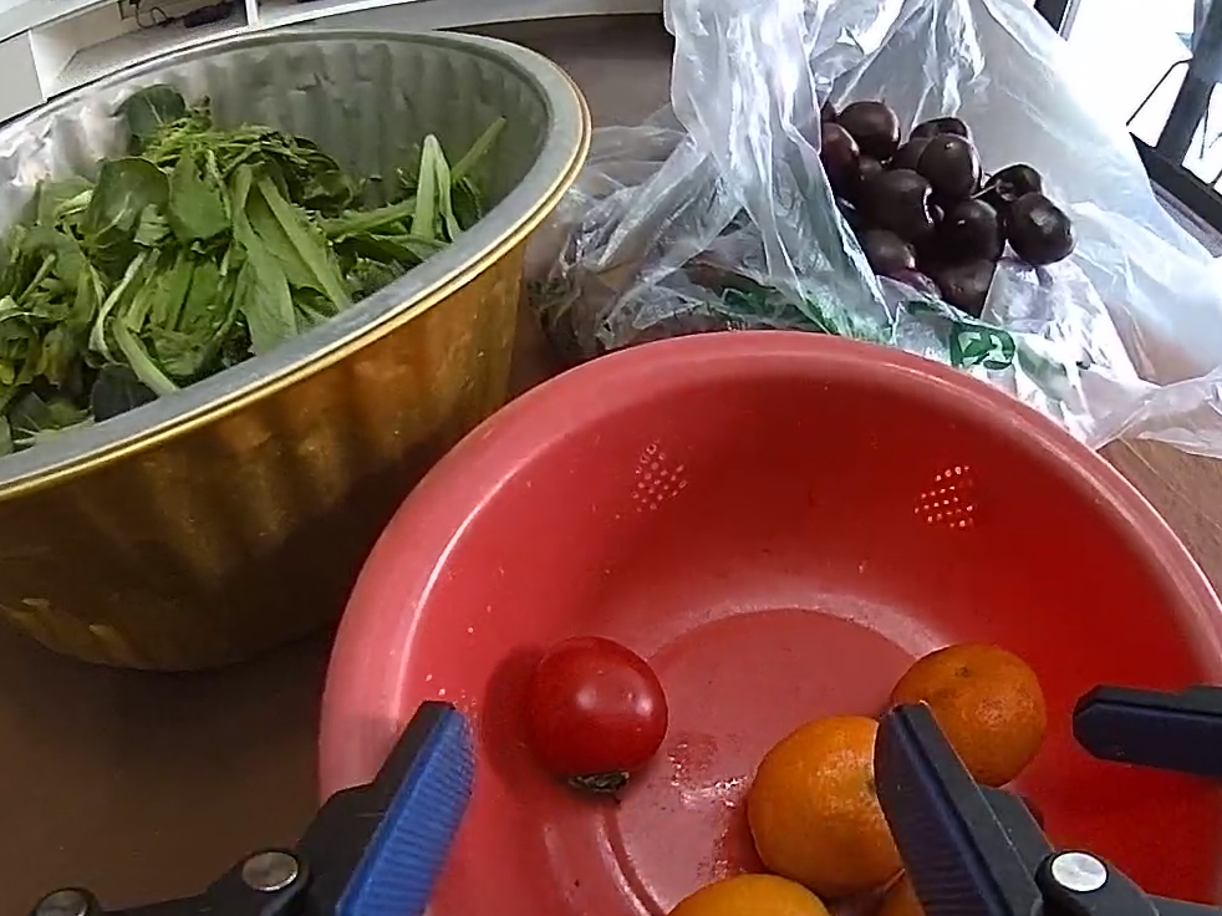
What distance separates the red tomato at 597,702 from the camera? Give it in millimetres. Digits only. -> 157
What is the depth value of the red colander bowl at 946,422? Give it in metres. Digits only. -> 0.189
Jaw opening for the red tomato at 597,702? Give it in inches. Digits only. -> 1.3
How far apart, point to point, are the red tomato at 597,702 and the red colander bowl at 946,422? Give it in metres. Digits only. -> 0.112
